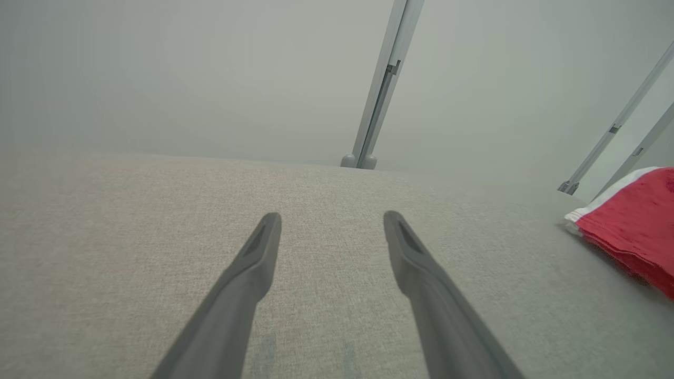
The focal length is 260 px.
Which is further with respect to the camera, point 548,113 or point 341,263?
point 548,113

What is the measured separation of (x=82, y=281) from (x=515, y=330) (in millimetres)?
292

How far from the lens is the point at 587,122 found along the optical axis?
2.893 feet

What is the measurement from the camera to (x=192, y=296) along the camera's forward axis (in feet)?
0.520

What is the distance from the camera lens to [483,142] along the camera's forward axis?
83.6cm

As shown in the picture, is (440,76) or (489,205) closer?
(489,205)

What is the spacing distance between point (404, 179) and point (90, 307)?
34.9cm

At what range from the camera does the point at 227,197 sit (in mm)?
253

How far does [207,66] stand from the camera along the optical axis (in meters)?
0.520

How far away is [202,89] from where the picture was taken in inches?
21.30

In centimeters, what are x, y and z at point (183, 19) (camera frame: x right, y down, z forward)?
(-28.1, -30.5, 46.6)

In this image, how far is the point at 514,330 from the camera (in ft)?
0.614

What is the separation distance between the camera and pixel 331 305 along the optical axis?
0.172 meters

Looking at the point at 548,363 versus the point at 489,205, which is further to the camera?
the point at 489,205

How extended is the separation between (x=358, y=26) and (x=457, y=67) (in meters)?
0.293

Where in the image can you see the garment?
[631,226]

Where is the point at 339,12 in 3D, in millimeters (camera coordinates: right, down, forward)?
(8, -353, 529)

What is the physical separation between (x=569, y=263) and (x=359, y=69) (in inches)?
20.68
